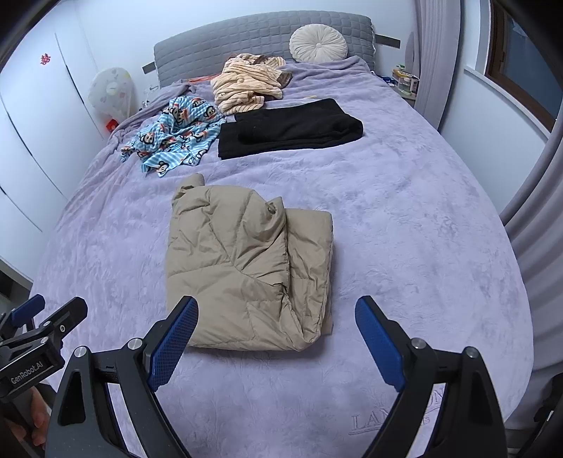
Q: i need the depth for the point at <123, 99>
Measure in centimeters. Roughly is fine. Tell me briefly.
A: That's 133cm.
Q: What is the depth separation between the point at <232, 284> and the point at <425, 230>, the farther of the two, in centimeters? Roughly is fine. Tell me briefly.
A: It's 11cm deeper.
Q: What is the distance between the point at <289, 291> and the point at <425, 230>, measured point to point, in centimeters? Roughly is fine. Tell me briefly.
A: roughly 37cm
